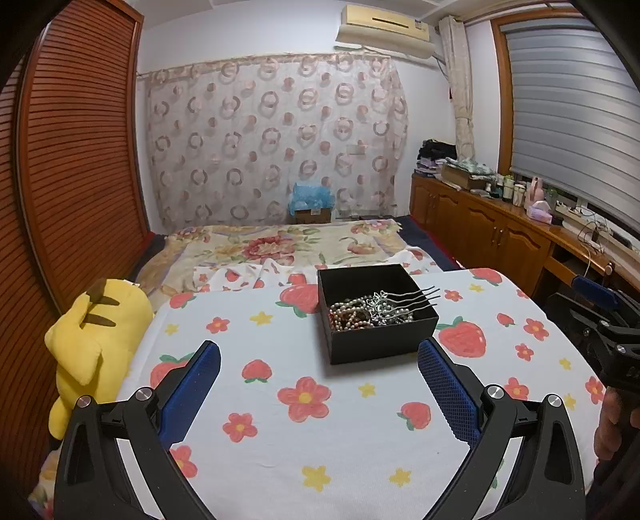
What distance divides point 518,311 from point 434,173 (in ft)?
6.200

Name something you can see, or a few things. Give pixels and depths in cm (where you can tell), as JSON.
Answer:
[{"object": "black open box", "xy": [380, 344], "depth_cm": 26.4}, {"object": "strawberry-print table", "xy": [288, 452], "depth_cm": 18.1}, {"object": "silver hair comb", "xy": [404, 302], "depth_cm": 33.6}, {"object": "floral cover", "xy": [280, 244], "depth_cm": 123.4}, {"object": "yellow plush toy", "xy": [94, 340]}]

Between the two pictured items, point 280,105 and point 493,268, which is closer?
point 493,268

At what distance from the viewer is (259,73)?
1474mm

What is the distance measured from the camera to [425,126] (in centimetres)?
187.1

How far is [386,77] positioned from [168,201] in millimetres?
2241

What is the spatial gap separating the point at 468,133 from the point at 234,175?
205.5cm

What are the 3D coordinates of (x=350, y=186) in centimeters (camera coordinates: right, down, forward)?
(26.8, -76.5, 208.3)

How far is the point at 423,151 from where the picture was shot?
6.353 ft

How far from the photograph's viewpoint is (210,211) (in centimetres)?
198.1

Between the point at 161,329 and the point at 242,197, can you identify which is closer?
the point at 161,329

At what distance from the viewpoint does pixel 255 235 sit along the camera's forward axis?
1337mm

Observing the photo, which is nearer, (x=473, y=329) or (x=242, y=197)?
(x=473, y=329)

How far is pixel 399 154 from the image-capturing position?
1984 mm

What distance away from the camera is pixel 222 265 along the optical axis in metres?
1.017

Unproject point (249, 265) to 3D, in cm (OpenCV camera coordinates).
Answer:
(-30.1, -3.1, 101.7)

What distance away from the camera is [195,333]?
0.315m

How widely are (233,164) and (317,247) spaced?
121.7 centimetres
